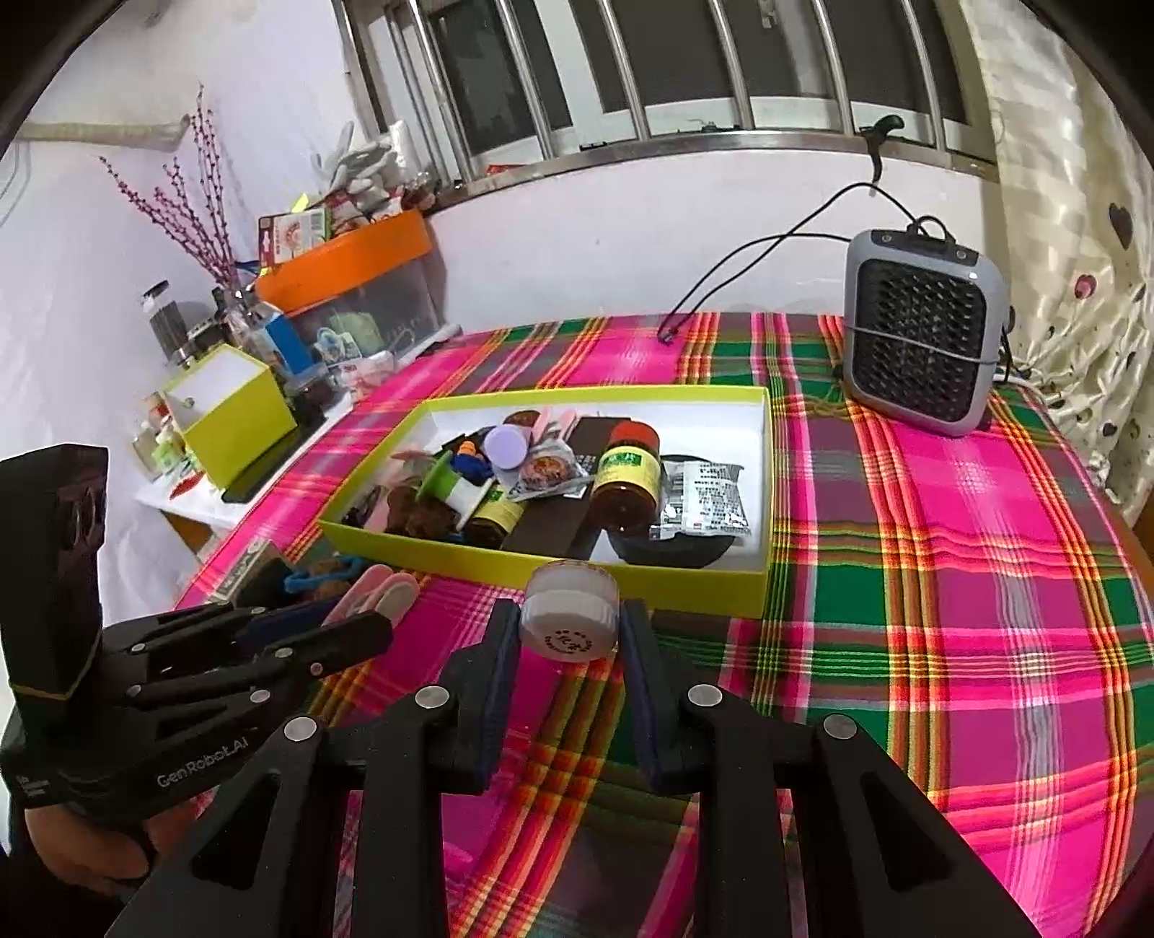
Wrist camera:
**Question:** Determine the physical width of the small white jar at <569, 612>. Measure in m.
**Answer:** 0.026

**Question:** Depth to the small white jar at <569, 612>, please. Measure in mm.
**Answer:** 110

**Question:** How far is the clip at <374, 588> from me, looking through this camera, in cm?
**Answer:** 17.5

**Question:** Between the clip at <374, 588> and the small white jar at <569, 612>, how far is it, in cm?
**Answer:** 10.7

